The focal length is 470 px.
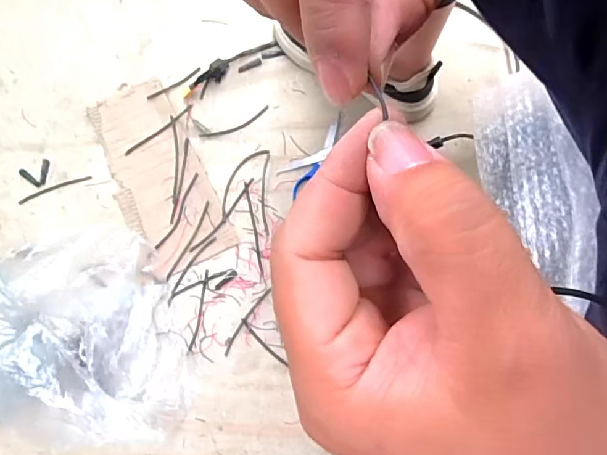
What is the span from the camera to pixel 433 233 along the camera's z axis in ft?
0.323

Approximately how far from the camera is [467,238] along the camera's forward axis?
9.6 centimetres

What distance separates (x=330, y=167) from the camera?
0.118 meters

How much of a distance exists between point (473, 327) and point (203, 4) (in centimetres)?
80.3

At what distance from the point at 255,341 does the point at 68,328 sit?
26.8cm

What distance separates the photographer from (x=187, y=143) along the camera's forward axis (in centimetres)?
71.7

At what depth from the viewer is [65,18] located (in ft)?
2.476

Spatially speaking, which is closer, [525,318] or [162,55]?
[525,318]

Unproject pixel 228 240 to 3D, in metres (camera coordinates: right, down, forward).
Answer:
(-0.111, 0.020, 0.694)

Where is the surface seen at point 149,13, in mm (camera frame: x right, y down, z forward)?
(-252, -351, 770)

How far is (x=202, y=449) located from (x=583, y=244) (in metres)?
0.537

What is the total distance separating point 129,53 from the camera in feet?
2.473

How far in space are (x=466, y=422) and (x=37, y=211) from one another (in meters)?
0.748

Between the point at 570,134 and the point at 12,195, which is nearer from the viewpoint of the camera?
the point at 570,134

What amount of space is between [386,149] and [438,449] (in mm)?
68

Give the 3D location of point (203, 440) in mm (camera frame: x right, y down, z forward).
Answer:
(-138, 294, 648)

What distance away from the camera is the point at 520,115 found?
52.0 cm

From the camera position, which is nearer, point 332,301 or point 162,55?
point 332,301

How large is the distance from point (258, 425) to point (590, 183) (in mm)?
508

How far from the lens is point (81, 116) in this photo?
0.733 meters

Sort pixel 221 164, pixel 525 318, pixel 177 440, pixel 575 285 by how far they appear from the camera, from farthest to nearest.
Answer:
pixel 221 164
pixel 177 440
pixel 575 285
pixel 525 318

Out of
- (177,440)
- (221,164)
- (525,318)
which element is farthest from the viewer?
(221,164)

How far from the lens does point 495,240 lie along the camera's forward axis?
96mm
